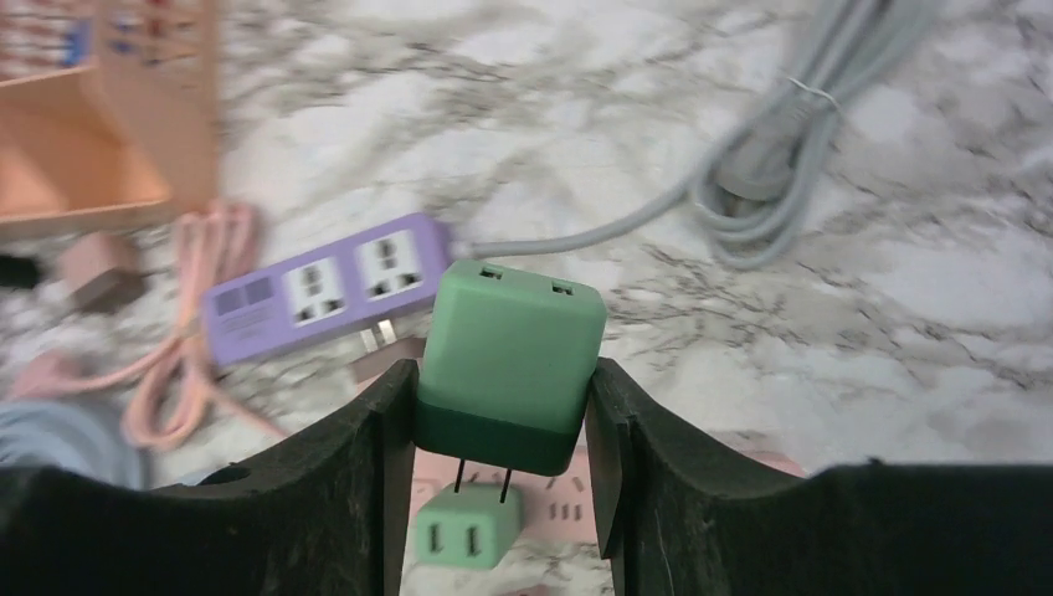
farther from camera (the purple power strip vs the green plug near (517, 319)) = purple power strip
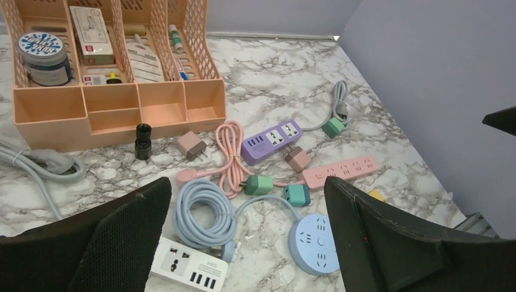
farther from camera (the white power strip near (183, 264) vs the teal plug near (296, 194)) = teal plug
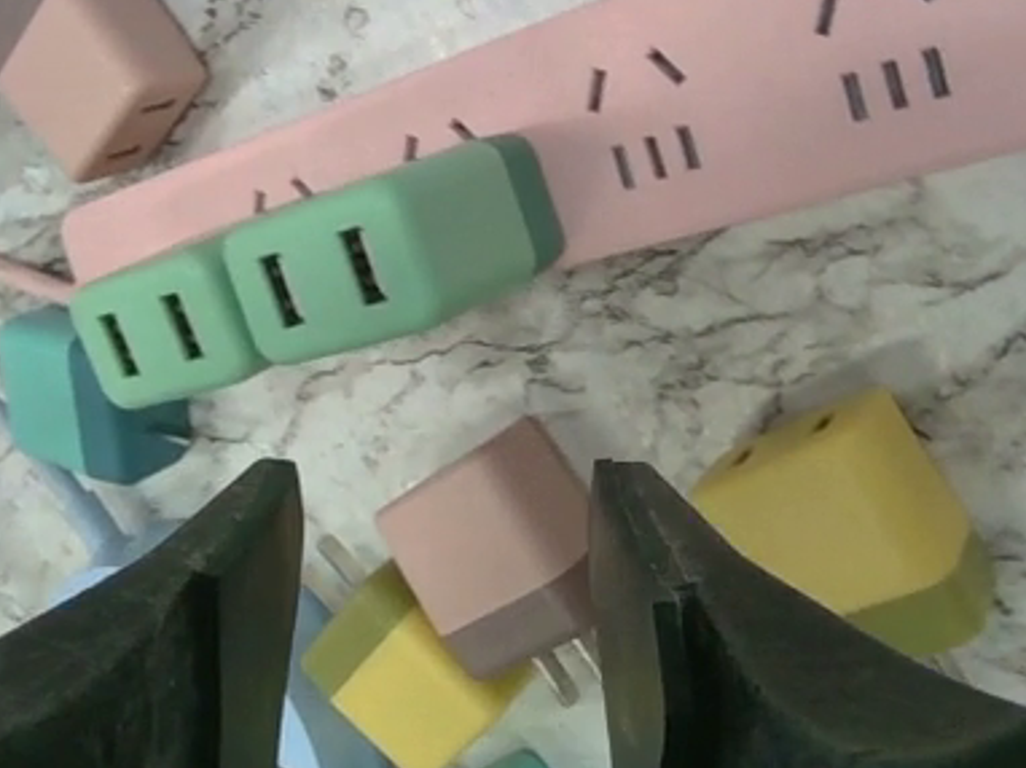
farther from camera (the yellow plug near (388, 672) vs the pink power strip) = yellow plug
